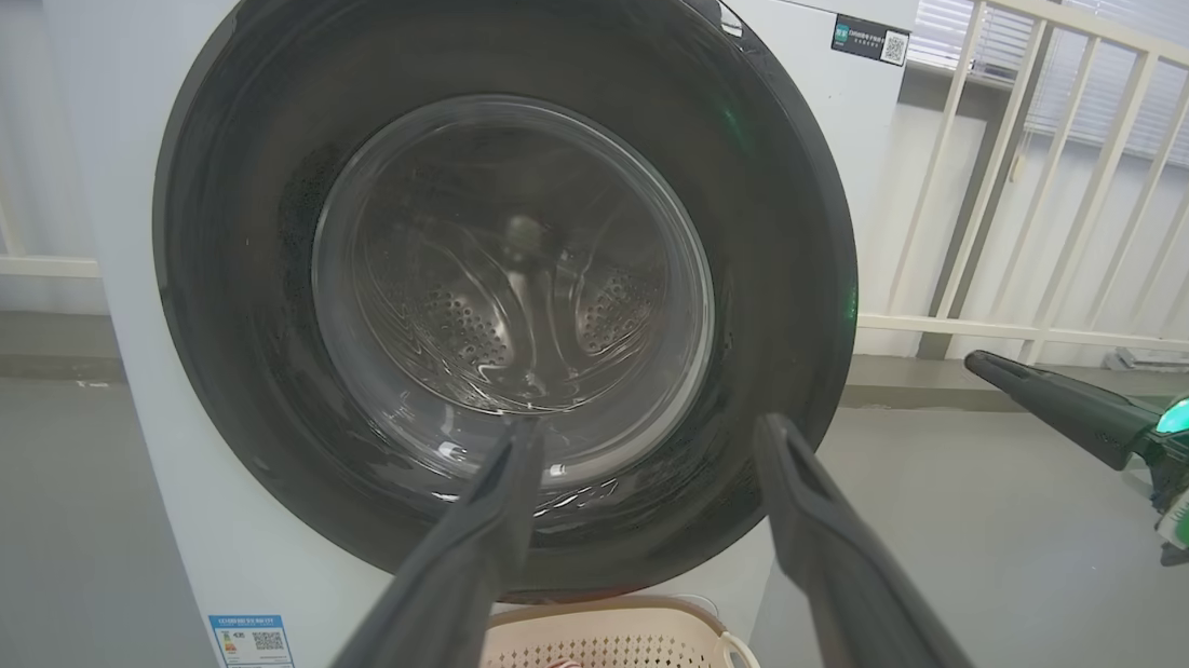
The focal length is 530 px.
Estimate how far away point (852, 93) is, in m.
0.43
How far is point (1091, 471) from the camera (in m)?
1.37
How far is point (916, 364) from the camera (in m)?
1.81
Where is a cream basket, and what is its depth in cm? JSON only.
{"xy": [654, 650], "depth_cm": 61.6}
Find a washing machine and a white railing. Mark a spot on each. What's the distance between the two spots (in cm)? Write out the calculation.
Washing machine: at (482, 202), depth ≈ 44.1 cm
White railing: at (1043, 331), depth ≈ 176.6 cm
Offset across the image ≈ 148.3 cm
Depth offset = 176.6 - 44.1 = 132.5 cm
Total distance = sqrt(offset across the image^2 + depth offset^2) = sqrt(148.3^2 + 132.5^2) = 198.9 cm
